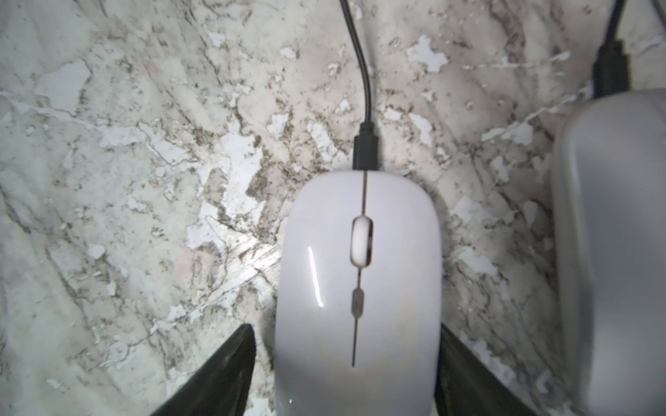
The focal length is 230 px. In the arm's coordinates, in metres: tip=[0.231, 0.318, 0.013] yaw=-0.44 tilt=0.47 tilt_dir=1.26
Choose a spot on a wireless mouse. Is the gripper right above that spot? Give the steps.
Wireless mouse: pixel (360, 270)
Where the gripper would land: (336, 339)
Gap right in the picture: about 0.009 m
Gap up in the picture: about 0.032 m
Picture right, in the arm's axes = (cos(yaw), sin(yaw)) = (cos(-0.44), sin(-0.44)) = (0.905, -0.426)
Picture up, in the arm's axes = (-sin(yaw), cos(yaw)) = (0.426, 0.905)
Move = gap right * picture right + gap up * picture up = 0.009 * (0.905, -0.426) + 0.032 * (0.426, 0.905) = (0.022, 0.025) m
New position = tip + move = (0.231, 0.318) + (0.022, 0.025) = (0.253, 0.343) m
Distance to move = sqrt(0.022^2 + 0.025^2) = 0.033 m
Lined up (within 0.02 m)? 0.033 >= 0.02, so no
